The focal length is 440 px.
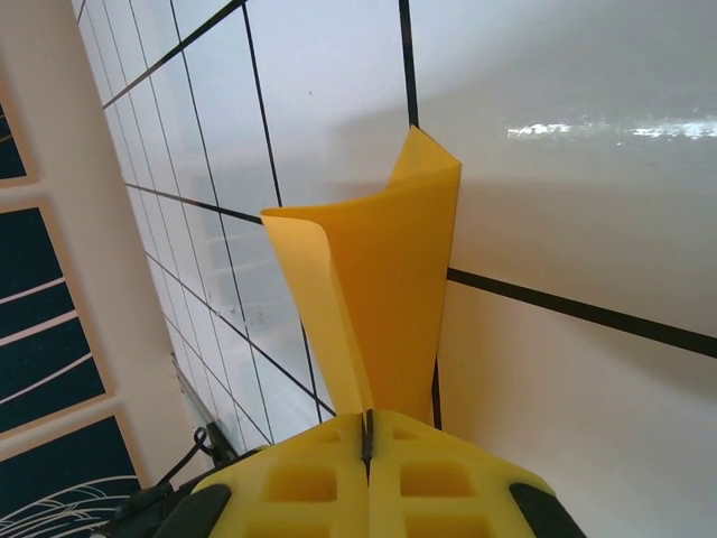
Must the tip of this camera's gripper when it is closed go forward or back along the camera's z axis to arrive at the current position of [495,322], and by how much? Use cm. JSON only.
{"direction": "forward", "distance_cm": 2.9}

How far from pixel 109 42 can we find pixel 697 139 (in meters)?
0.510

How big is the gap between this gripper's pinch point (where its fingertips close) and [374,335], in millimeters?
36

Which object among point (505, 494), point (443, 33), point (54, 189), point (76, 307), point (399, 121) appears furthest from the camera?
point (76, 307)

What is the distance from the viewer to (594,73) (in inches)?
3.24

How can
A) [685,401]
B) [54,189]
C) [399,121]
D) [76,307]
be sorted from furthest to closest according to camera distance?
[76,307], [54,189], [399,121], [685,401]

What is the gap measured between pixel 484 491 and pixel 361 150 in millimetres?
115

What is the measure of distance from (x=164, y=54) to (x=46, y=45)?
40.8 centimetres

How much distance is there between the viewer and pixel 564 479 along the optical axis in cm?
11.8

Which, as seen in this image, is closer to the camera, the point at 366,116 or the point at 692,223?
the point at 692,223

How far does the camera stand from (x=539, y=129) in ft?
0.310

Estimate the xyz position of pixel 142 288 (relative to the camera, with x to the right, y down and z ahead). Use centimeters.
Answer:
(-33.9, 2.3, 69.4)

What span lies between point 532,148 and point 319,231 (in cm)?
5.2

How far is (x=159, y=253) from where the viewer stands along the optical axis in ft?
1.812

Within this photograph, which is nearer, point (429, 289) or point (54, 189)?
point (429, 289)

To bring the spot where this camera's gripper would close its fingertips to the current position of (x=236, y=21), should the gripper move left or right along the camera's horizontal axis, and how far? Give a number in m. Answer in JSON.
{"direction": "left", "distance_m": 0.056}

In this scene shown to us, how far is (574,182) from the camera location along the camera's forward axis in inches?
3.61

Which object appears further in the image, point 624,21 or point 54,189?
point 54,189

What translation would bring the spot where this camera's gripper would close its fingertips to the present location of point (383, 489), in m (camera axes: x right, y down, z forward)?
(0.001, -0.004, -0.032)

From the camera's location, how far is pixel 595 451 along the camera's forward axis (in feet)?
0.352

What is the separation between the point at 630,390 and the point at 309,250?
81mm

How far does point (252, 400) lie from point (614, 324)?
0.333m

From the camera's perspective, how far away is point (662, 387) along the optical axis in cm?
8.9

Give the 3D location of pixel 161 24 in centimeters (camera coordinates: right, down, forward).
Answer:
(-12.6, -16.1, 28.2)

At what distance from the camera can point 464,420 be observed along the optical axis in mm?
146

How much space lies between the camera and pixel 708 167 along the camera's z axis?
0.238 ft

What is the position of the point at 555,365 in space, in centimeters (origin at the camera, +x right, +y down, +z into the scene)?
(4.9, 2.3, 11.0)
